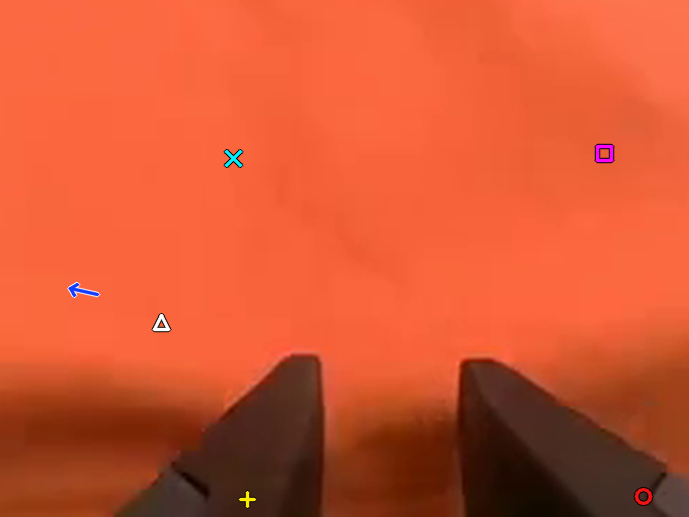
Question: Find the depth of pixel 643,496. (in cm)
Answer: The scene depth at pixel 643,496 is 7.0 cm.

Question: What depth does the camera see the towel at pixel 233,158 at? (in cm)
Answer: From the viewpoint of this photo, the towel at pixel 233,158 is 13.8 cm away.

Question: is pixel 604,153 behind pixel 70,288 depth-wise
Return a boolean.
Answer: True

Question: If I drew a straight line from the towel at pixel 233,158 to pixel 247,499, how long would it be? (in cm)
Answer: The real-world distance between the towel at pixel 233,158 and pixel 247,499 is approximately 7.7 cm.

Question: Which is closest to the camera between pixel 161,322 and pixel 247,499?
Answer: From the camera's viewpoint, the closer of pixel 161,322 and pixel 247,499 is pixel 247,499.

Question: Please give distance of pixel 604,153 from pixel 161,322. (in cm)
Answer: distance from pixel 604,153 to pixel 161,322 is roughly 7.7 cm

